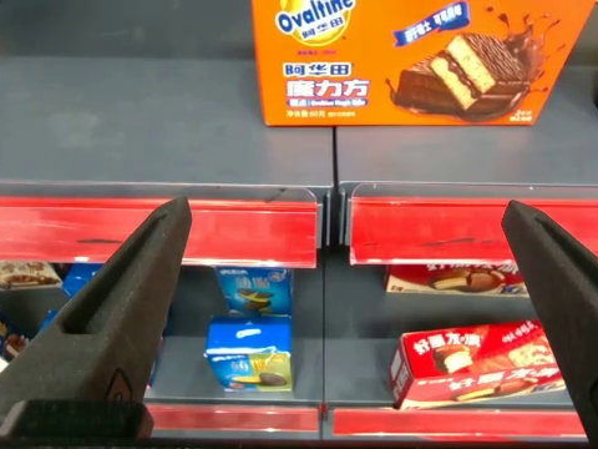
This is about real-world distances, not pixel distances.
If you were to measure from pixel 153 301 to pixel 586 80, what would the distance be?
0.347 m

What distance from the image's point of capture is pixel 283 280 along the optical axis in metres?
0.549

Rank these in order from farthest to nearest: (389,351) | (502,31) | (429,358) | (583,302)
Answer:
1. (389,351)
2. (429,358)
3. (502,31)
4. (583,302)

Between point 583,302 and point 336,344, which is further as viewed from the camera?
point 336,344

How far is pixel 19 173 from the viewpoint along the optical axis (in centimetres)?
24.9

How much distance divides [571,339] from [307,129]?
0.691ft

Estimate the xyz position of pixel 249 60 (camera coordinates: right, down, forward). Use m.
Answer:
(-0.039, -0.130, 0.324)

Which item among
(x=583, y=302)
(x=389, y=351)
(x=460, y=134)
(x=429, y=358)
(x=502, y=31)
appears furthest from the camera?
(x=389, y=351)

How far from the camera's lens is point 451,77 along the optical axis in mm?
241

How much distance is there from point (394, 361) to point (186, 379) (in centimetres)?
28.2

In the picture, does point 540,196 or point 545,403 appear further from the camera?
point 545,403

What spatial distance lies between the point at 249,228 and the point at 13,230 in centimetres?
13.8

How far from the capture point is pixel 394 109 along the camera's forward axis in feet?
0.851

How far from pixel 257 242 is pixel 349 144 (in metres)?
0.086

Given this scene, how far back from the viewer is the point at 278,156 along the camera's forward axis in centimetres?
25.4

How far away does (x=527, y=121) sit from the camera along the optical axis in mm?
261

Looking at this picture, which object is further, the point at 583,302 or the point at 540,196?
the point at 540,196

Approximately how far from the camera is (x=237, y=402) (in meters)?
0.545

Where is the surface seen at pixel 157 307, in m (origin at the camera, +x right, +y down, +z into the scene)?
(-0.033, 0.020, 0.098)

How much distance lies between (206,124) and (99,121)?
0.073 m

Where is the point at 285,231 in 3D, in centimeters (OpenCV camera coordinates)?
(-0.7, 0.4, 24.5)

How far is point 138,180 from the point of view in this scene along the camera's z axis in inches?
9.61

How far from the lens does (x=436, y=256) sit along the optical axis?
243mm
